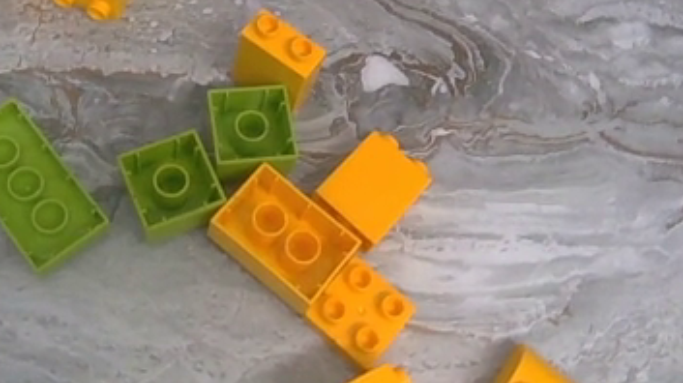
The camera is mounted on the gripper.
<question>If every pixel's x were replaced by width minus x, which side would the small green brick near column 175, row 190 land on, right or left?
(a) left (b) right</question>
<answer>b</answer>
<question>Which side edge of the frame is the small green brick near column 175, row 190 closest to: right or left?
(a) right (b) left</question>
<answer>b</answer>
